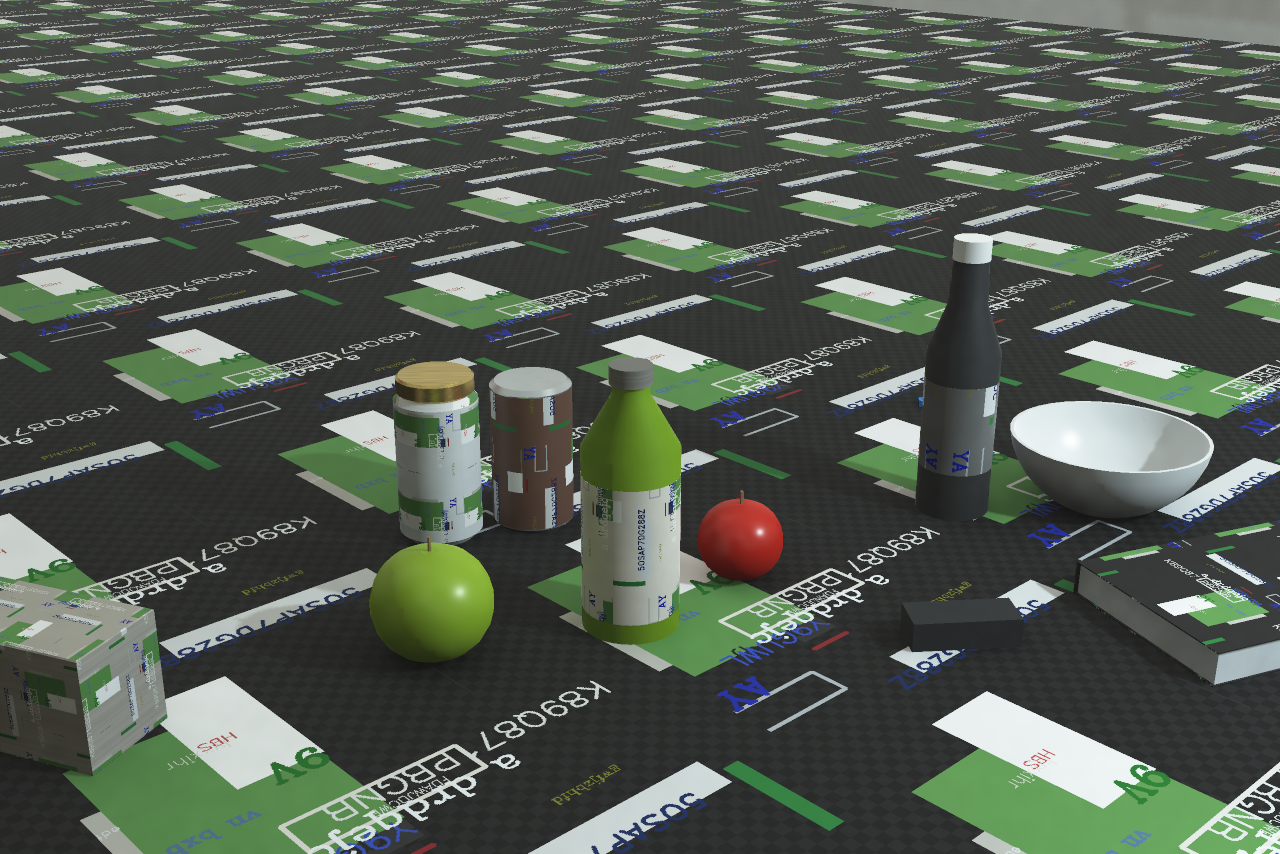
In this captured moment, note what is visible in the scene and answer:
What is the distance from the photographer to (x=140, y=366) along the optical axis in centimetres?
161.5

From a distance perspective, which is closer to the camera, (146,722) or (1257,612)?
(146,722)

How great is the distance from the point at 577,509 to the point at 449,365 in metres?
0.170

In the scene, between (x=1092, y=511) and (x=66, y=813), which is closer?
(x=66, y=813)

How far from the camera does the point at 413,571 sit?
1.007 metres

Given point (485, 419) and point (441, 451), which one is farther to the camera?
point (485, 419)

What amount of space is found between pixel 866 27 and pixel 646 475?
372.4 cm

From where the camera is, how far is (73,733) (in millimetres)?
906

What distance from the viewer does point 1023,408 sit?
150.5 cm

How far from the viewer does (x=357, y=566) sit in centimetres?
117.6

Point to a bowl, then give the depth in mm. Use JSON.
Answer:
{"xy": [1109, 449], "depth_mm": 1343}

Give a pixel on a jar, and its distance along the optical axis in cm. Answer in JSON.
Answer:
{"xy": [438, 452], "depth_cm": 117.4}

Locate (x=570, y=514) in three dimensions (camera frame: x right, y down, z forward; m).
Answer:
(-0.057, 0.071, 1.245)

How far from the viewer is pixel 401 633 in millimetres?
1004

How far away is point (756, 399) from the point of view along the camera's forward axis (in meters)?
1.526

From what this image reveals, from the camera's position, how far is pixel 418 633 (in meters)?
1.001

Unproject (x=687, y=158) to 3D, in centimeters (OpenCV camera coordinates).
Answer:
(8.3, -46.8, 266.1)

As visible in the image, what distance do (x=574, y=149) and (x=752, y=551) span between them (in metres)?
1.726

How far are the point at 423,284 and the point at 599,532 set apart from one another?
0.939m
